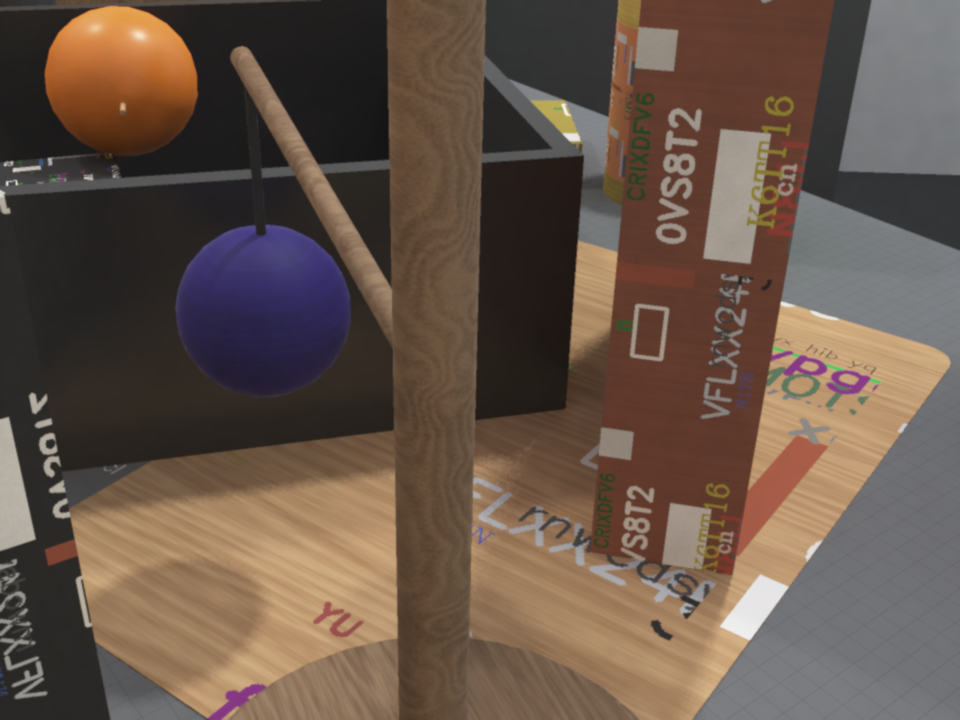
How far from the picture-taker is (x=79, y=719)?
21.8 cm

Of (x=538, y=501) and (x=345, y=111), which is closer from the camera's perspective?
(x=538, y=501)

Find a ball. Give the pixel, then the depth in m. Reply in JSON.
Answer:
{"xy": [263, 311], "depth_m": 0.344}

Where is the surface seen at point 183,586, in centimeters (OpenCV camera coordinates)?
(-10.6, 8.1, 40.1)

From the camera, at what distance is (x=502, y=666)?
352 mm

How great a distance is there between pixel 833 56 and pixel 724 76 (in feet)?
5.600

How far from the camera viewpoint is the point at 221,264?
0.349 metres

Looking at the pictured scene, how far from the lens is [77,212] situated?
409 millimetres

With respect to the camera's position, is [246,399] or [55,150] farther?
[55,150]

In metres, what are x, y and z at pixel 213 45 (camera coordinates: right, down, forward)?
(-0.159, -0.188, 0.673)

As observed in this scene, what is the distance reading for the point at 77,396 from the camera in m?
0.444

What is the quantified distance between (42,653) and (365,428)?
0.283 m

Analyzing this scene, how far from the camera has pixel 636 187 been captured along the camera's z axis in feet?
1.144

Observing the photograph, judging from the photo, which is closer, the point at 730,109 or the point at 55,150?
the point at 730,109

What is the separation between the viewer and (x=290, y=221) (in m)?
0.431

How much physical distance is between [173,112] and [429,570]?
368 millimetres

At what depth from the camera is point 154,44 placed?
0.534 m

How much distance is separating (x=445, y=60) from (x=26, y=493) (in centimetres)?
10.2
